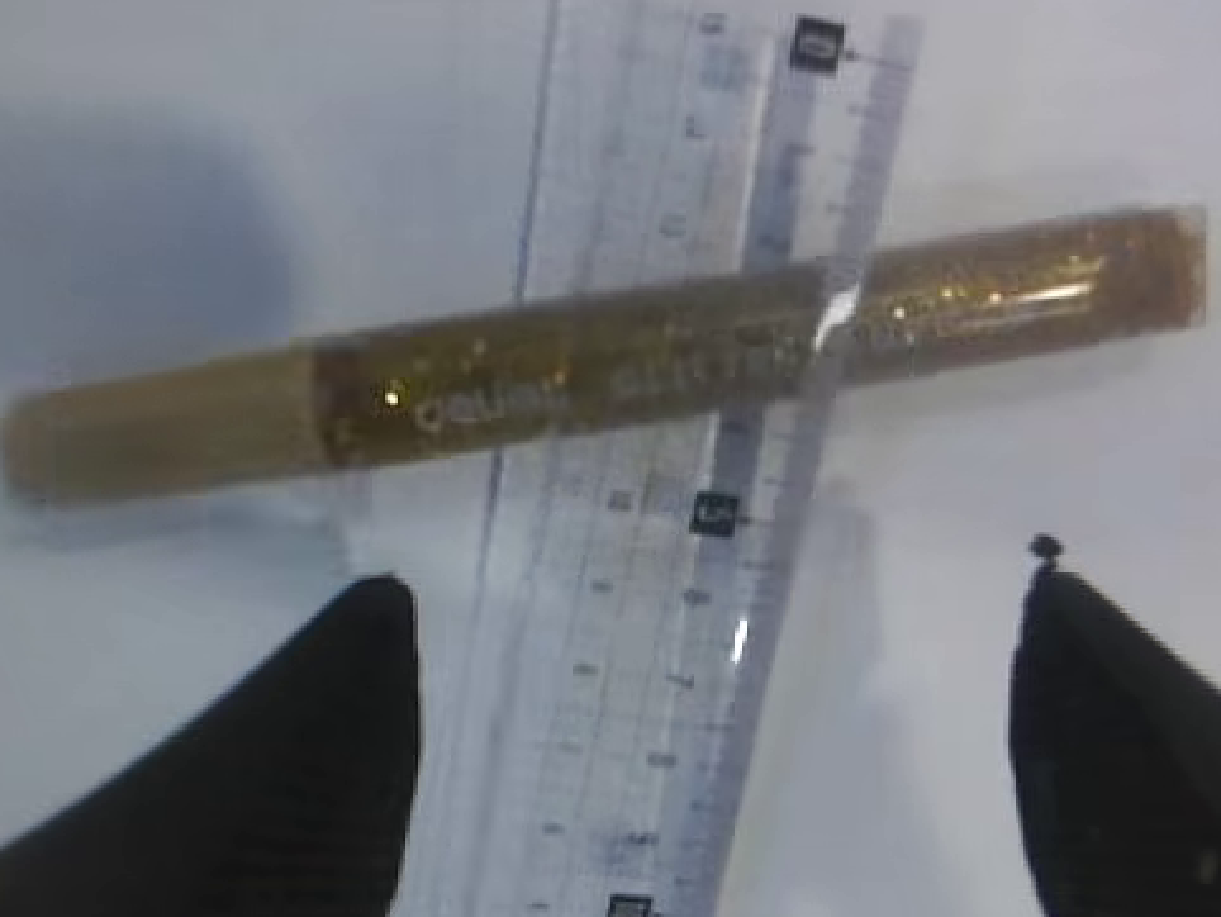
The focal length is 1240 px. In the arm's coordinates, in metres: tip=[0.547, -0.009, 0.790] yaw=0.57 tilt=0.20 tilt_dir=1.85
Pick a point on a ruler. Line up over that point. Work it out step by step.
Ruler: at (644, 730)
Going straight down, the gripper lands at: (702, 565)
Offset right in the image ≈ -0.007 m
Offset up in the image ≈ -0.020 m
Image right, in the arm's axes = (cos(yaw), sin(yaw)) = (cos(0.57), sin(0.57)) = (0.842, 0.540)
Image up, in the arm's axes = (-sin(yaw), cos(yaw)) = (-0.540, 0.842)
Move = offset right × image right + offset up × image up = -0.007 × (0.842, 0.540) + (-0.020) × (-0.540, 0.842) = (0.005, -0.021) m
Goal = tip + move = (0.547, -0.009) + (0.005, -0.021) = (0.552, -0.030) m
Distance to move = √(0.005² + (-0.021)²) = 0.022 m
Already lined up (within 0.02 m)? 0.022 ≥ 0.02, so no
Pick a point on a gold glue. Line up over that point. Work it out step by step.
Gold glue: at (619, 376)
Going straight down, the gripper lands at: (702, 565)
Offset right in the image ≈ -0.010 m
Offset up in the image ≈ 0.025 m
Image right, in the arm's axes = (cos(yaw), sin(yaw)) = (cos(0.57), sin(0.57)) = (0.842, 0.540)
Image up, in the arm's axes = (-sin(yaw), cos(yaw)) = (-0.540, 0.842)
Move = offset right × image right + offset up × image up = -0.010 × (0.842, 0.540) + 0.025 × (-0.540, 0.842) = (-0.022, 0.016) m
Goal = tip + move = (0.547, -0.009) + (-0.022, 0.016) = (0.525, 0.007) m
Distance to move = √((-0.022)² + 0.016²) = 0.027 m
Already lined up (within 0.02 m)? 0.027 ≥ 0.02, so no
